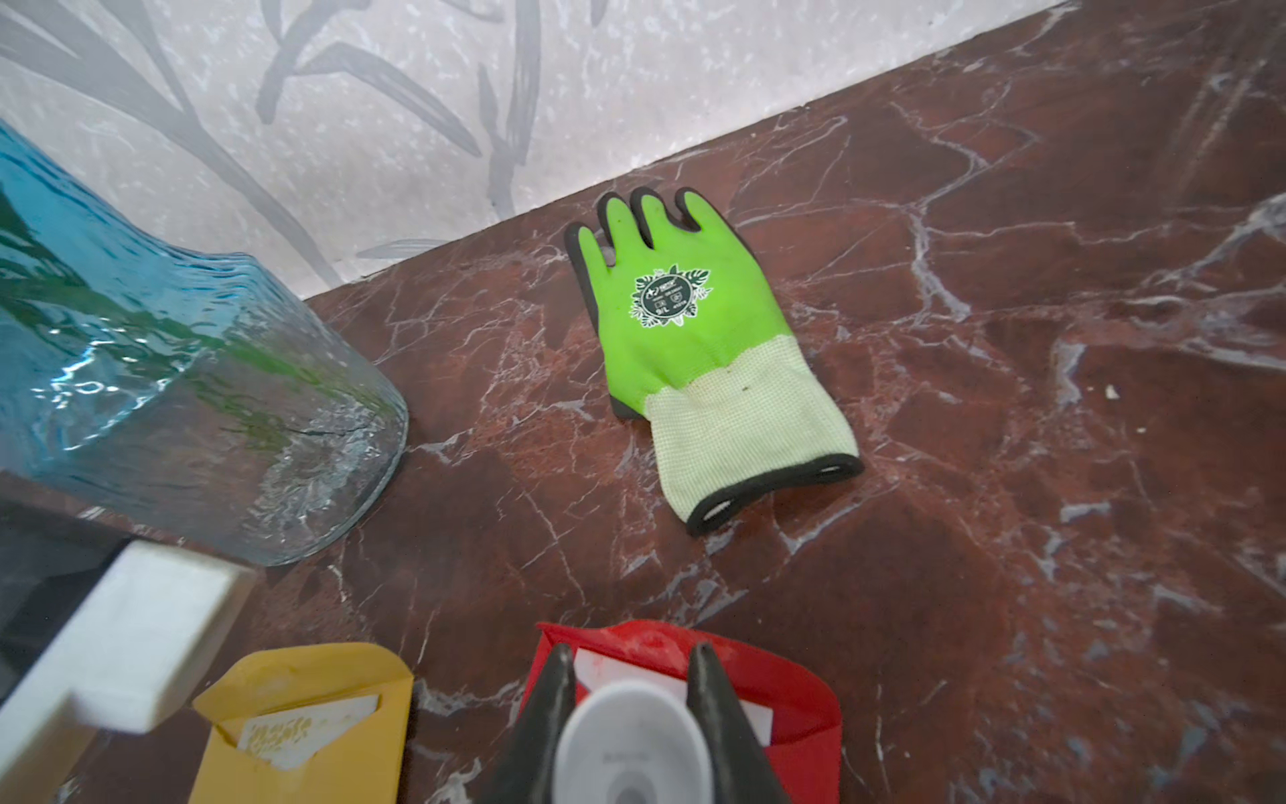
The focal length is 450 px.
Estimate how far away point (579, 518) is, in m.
0.212
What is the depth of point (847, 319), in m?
0.224
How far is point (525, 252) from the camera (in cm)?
36.0
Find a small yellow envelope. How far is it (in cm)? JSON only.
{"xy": [270, 682], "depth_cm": 19.0}
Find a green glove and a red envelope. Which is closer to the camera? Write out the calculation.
Green glove: pixel (707, 370), depth ≈ 22.3 cm
Red envelope: pixel (650, 643), depth ≈ 14.3 cm
Compare the depths: 14.3 < 22.3
Answer: red envelope
